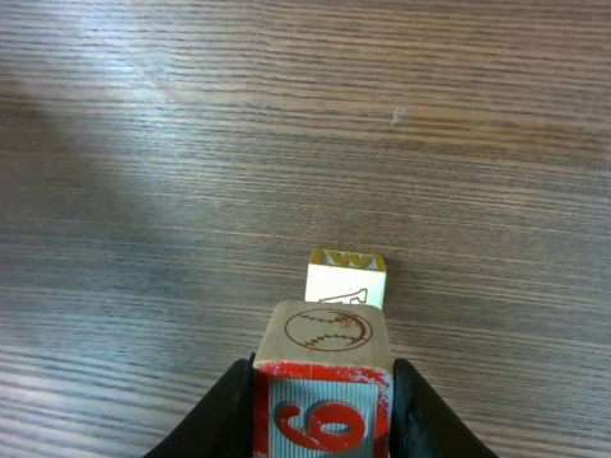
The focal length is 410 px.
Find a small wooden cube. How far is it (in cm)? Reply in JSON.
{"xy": [322, 361], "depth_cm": 8.4}
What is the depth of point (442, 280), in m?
0.185
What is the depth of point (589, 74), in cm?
16.6
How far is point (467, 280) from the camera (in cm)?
18.4
